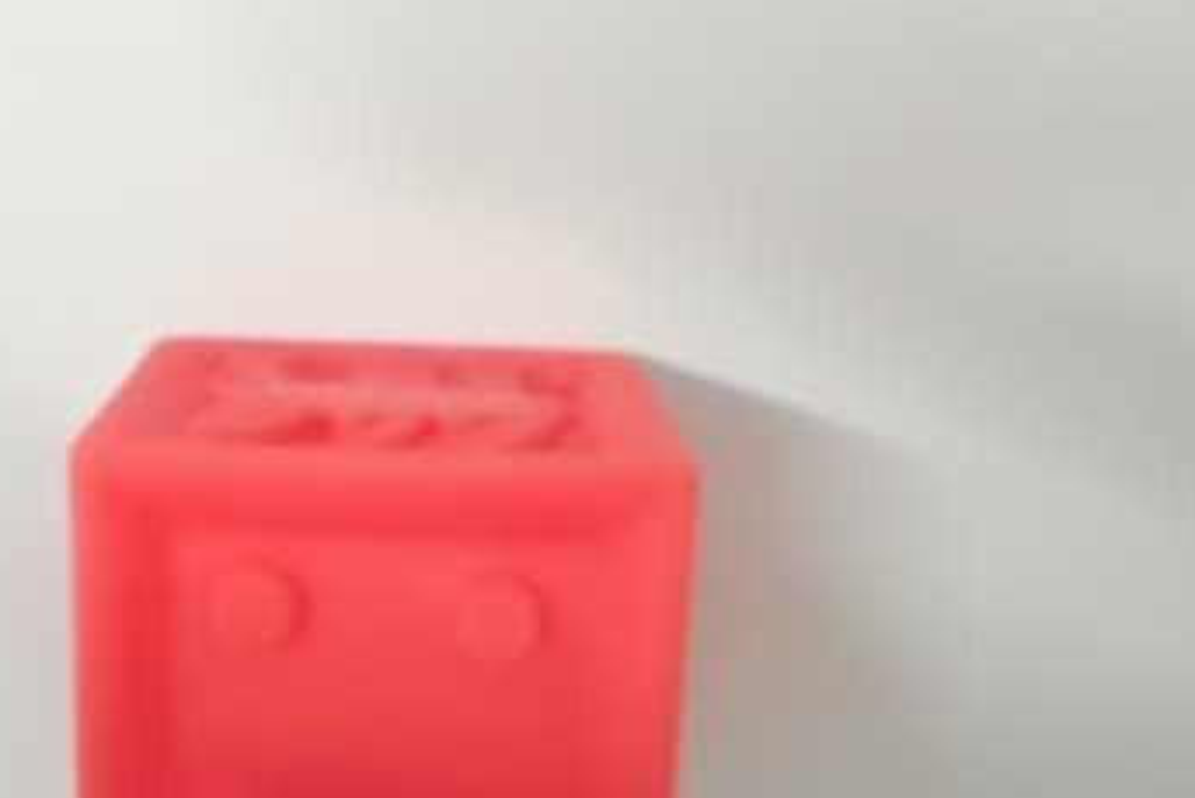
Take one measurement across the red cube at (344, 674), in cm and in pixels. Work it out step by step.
Real span ~ 5.3 cm
Opposite edges: (79, 667), (681, 684)
Span in the image = sqrt((681 - 79)**2 + (684 - 667)**2) = 602 px
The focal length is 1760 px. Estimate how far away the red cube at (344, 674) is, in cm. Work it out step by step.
Depth = focal length * real span / span in the image = 1760 * 5.3 / 602 = 15.5 cm
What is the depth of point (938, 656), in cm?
20.9
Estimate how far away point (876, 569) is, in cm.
20.6
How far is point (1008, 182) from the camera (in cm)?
19.4
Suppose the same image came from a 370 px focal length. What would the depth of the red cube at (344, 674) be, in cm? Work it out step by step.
Depth = focal length * real span / span in the image = 370 * 5.3 / 602 = 3.3 cm
